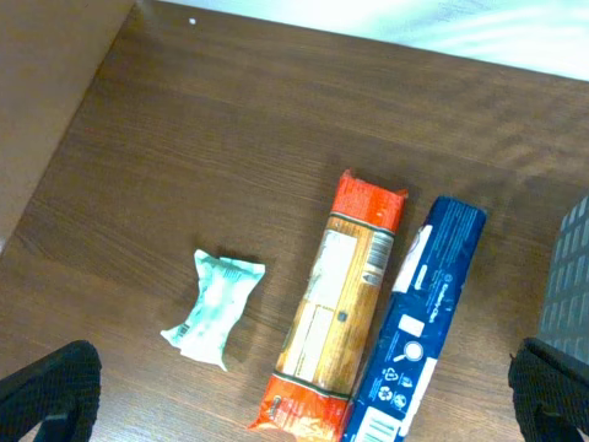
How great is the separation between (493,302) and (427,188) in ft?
0.50

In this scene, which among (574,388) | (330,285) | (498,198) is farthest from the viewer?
(498,198)

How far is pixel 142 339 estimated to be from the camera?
0.48 meters

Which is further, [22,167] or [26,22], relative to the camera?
[22,167]

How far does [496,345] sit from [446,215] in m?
0.16

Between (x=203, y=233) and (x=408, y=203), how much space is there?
0.845 ft

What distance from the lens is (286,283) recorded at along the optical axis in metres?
0.47

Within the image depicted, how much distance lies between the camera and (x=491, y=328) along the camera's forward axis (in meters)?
0.42

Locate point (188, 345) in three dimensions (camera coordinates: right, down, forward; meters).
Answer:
(-0.113, 0.134, 0.435)

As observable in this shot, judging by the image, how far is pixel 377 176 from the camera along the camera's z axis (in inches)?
19.47

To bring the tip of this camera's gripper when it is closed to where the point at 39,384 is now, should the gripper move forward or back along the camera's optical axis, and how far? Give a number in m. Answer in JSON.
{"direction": "back", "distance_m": 0.020}

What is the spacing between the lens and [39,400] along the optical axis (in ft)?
0.23

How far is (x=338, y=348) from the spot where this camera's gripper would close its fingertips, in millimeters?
336

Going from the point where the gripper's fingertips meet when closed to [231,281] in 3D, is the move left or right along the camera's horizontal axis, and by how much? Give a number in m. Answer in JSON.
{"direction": "left", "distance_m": 0.076}

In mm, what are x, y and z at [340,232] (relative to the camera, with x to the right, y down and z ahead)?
(51, 13, 440)

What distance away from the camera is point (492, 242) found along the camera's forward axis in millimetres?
448

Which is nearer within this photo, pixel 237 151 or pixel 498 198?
pixel 498 198

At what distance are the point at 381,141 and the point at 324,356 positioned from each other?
0.27 meters

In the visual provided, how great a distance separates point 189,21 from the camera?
0.62 meters

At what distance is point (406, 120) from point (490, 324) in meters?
0.27

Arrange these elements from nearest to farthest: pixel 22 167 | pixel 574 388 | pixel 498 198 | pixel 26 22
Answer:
pixel 574 388 → pixel 498 198 → pixel 26 22 → pixel 22 167

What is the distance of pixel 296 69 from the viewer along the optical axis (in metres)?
0.56

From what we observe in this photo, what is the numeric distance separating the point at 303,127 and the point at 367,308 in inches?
9.96

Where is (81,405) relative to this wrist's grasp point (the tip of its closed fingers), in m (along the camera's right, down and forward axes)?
(-0.047, 0.002, -0.015)

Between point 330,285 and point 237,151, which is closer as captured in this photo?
point 330,285

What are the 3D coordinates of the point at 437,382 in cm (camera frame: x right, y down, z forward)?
(15.3, 17.3, 41.6)

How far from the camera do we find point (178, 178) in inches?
21.27
